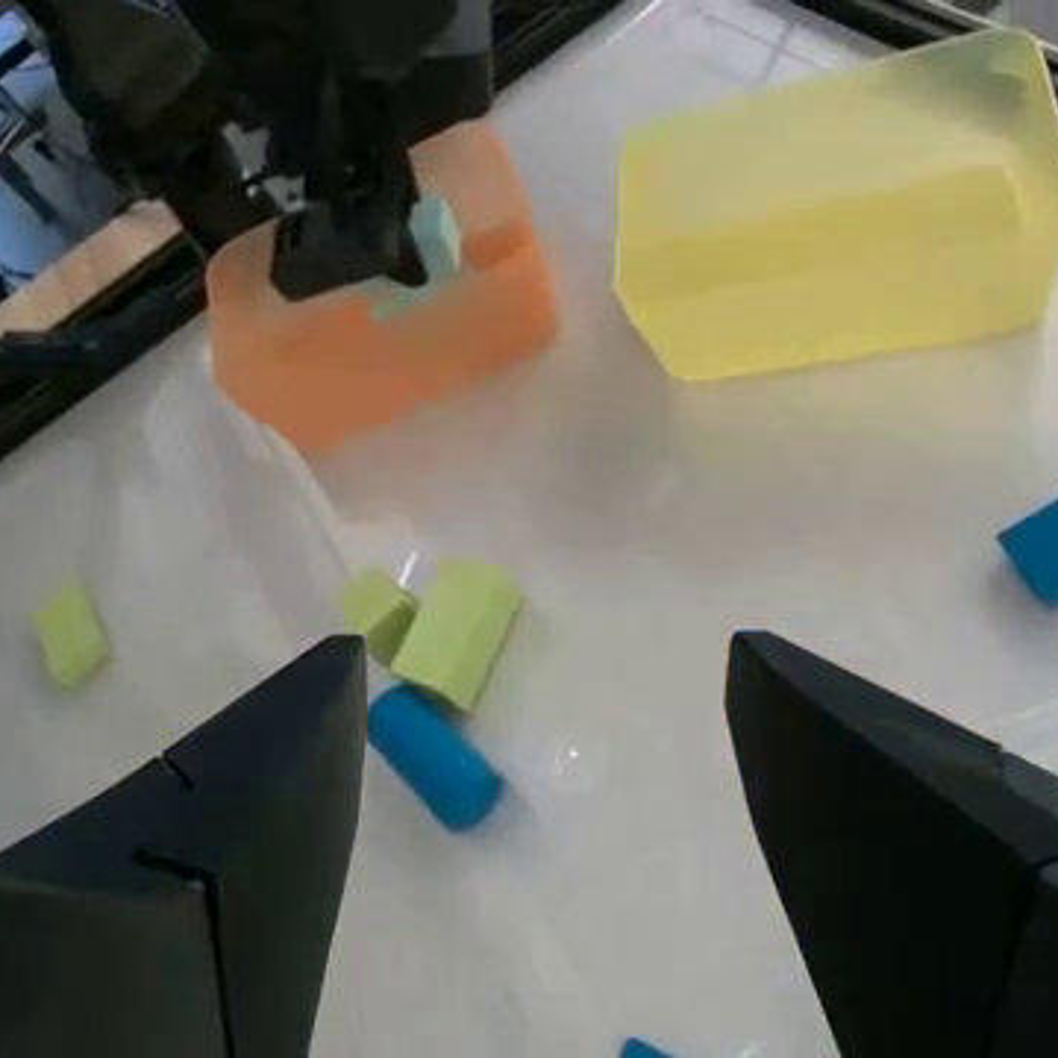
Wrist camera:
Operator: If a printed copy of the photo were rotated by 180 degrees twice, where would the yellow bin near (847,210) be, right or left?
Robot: right
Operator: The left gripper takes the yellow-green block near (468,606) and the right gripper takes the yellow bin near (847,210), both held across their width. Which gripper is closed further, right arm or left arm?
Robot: left arm
